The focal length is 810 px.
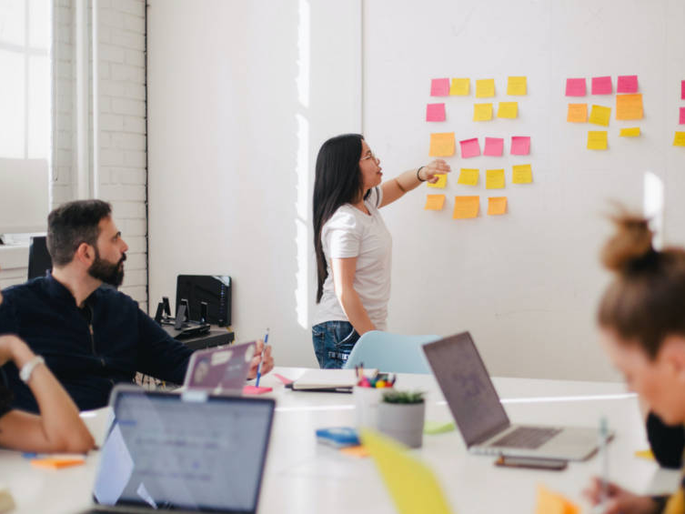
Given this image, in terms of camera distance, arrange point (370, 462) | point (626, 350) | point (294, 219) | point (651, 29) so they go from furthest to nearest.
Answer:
point (294, 219)
point (651, 29)
point (370, 462)
point (626, 350)

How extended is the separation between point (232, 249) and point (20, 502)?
2854 millimetres

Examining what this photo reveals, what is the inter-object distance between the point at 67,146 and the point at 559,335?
2576 millimetres

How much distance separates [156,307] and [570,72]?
8.11 ft

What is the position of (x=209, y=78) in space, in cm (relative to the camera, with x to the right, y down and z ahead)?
(-70, -93, 428)

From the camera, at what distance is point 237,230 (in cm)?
424

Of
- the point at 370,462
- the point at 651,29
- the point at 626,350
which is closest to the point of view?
the point at 626,350

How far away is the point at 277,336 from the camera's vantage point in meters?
4.14

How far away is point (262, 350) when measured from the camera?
240 centimetres

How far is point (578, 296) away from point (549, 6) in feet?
4.12

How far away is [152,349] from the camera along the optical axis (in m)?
2.66

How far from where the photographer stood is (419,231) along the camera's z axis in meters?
3.78

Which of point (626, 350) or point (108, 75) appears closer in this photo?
point (626, 350)

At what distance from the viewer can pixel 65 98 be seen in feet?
13.5

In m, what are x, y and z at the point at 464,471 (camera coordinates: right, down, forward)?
(0.24, 0.42, 1.59)

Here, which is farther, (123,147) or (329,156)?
(123,147)

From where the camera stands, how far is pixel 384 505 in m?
1.42

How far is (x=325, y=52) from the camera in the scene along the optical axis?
395 centimetres

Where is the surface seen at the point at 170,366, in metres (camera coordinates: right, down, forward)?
(-0.56, 0.35, 2.65)

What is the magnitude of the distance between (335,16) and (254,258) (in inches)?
49.9

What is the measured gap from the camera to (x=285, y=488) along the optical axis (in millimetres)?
1500

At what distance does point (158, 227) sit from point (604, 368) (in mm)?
2412

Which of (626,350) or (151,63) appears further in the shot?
(151,63)
